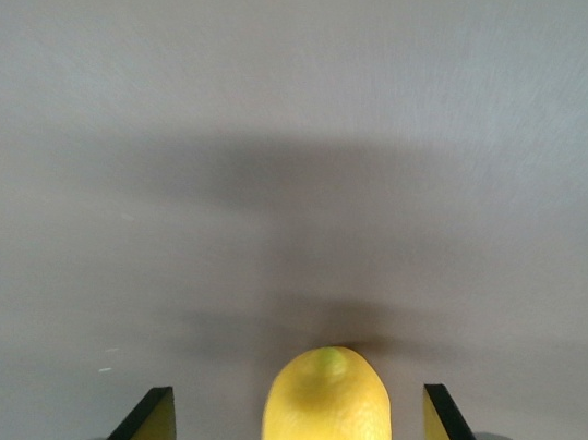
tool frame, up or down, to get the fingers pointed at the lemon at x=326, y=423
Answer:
down
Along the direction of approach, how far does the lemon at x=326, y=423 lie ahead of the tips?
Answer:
1.4 centimetres
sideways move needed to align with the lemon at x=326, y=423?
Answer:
1.1 centimetres right
